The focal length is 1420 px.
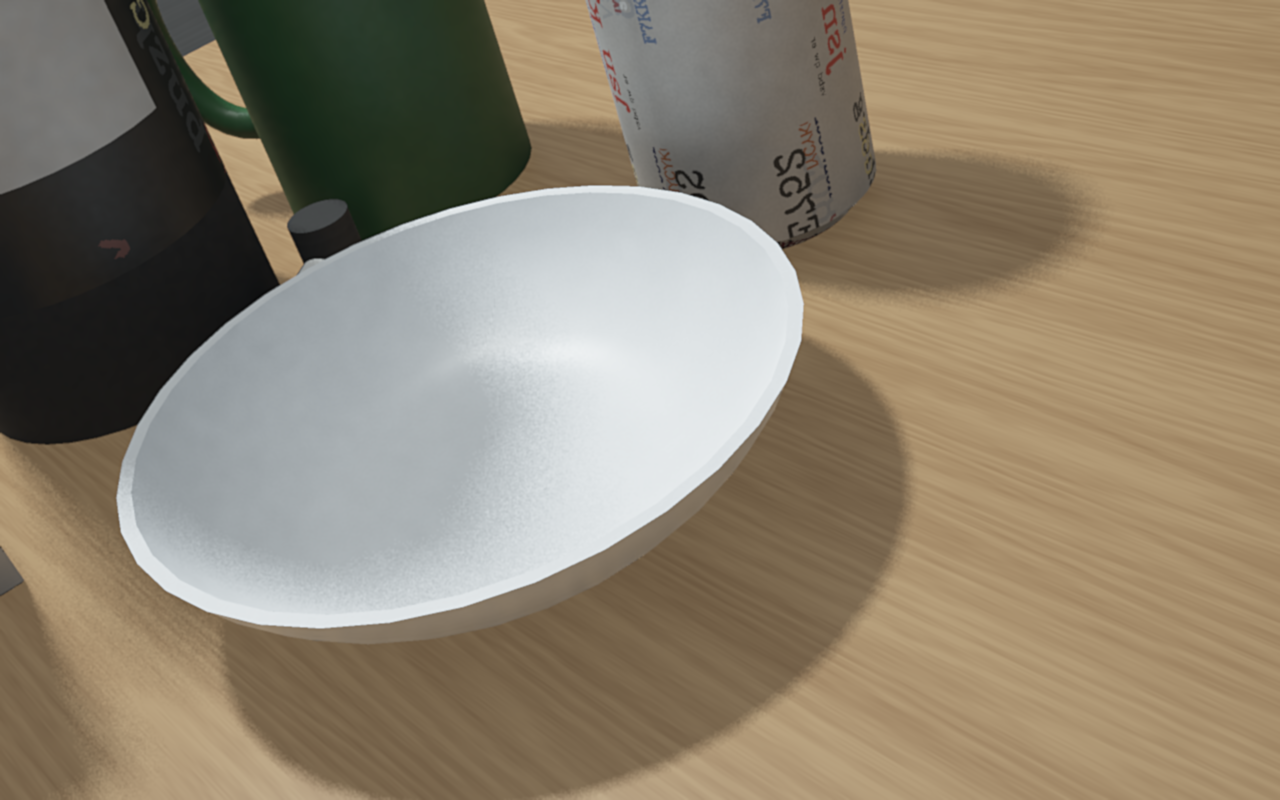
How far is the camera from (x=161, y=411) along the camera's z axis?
1.014 ft

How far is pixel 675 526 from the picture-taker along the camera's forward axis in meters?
0.252

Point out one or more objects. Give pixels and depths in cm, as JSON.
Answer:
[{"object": "cap", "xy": [323, 230], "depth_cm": 39.7}]

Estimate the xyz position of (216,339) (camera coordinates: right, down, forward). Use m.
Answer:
(-0.098, -0.014, 0.328)

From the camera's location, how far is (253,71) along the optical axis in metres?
0.397

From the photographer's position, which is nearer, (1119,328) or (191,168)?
(1119,328)

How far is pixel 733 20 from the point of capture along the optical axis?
1.051ft

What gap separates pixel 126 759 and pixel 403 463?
86 millimetres

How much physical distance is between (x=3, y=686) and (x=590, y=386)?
141mm

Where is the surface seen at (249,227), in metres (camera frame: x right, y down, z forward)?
(-0.109, -0.048, 0.395)

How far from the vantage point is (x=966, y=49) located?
16.84 inches

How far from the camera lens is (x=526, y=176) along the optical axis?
43.3cm

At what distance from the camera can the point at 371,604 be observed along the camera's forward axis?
28.2 cm

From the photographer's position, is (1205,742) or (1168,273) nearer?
(1205,742)

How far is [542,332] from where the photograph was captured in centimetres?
34.3

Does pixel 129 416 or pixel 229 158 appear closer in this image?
pixel 129 416

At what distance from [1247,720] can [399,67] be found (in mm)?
276

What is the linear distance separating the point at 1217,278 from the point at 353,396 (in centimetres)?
19.8
